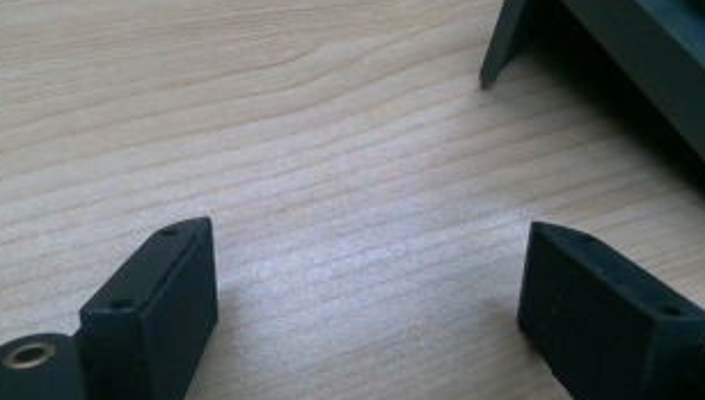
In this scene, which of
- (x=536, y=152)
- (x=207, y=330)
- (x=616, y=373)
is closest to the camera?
(x=616, y=373)

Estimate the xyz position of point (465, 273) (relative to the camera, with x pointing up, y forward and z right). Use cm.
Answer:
(-1.7, 11.6, 2.6)

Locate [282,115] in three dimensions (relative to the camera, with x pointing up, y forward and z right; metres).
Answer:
(0.023, 0.137, -0.019)

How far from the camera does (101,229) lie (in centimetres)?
11.5

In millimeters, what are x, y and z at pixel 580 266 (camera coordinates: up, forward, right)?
(-10, 76, 34)

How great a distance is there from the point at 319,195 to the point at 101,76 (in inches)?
2.92

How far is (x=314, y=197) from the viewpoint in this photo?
12.4cm

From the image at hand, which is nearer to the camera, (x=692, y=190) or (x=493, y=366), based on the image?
(x=493, y=366)

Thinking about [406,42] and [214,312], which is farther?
[406,42]

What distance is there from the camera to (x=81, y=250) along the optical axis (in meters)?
0.112

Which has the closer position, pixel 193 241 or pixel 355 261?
pixel 193 241

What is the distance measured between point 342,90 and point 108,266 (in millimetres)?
78

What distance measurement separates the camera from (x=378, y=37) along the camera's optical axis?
155 mm

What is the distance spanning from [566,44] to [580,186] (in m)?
0.052

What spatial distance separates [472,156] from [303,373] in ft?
0.233

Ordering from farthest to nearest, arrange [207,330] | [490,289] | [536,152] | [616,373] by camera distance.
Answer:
[536,152] → [490,289] → [207,330] → [616,373]

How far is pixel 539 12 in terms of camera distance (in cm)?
14.0

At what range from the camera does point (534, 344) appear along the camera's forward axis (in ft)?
0.341

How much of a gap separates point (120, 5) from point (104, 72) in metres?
0.029

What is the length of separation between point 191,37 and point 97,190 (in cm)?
5.8

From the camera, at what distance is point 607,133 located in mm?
140

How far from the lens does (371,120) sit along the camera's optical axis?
0.138 m

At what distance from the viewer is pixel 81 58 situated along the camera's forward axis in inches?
5.65
